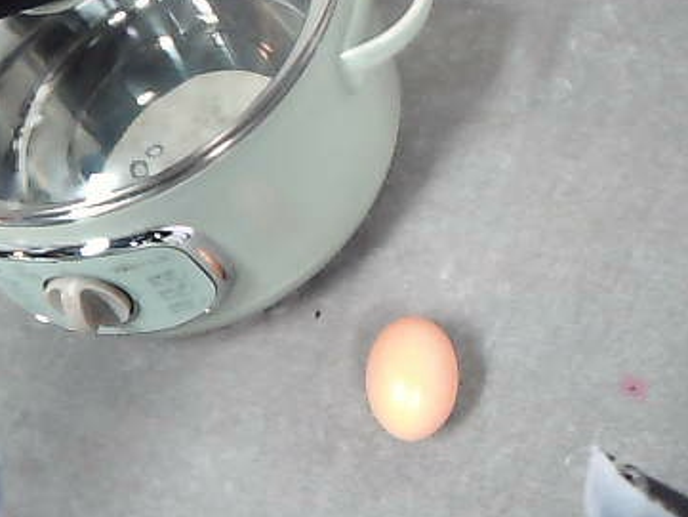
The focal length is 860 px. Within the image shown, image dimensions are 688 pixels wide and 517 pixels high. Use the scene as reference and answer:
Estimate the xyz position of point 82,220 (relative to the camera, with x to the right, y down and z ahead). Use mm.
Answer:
(-106, -15, 347)

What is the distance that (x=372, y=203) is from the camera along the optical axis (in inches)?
18.88

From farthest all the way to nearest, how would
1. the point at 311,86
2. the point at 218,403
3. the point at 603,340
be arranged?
the point at 218,403 → the point at 603,340 → the point at 311,86

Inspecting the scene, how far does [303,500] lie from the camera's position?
40.6 cm

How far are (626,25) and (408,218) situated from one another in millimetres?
164

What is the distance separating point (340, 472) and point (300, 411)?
1.52 inches

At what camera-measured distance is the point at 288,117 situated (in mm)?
361

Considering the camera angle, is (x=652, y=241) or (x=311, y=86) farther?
(x=652, y=241)

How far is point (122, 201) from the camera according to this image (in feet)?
1.133

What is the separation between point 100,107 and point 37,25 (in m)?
0.058

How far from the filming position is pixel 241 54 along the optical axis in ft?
1.656

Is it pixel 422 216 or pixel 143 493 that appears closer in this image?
pixel 143 493

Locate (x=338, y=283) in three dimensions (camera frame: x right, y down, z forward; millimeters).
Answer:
(-3, 13, 460)

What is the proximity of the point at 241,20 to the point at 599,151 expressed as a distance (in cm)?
20.9

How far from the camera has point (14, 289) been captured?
404 millimetres

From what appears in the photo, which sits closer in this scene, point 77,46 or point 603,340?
point 603,340

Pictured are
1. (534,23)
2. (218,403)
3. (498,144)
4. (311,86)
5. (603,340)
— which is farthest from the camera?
(534,23)

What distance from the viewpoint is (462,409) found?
41.0 cm

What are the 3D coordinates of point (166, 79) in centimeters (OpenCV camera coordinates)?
(-10.7, -10.8, 52.1)

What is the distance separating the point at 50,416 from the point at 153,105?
19.4 centimetres

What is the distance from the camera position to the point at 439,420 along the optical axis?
1.268ft

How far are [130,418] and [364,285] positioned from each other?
0.471 ft

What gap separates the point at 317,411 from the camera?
1.400 feet
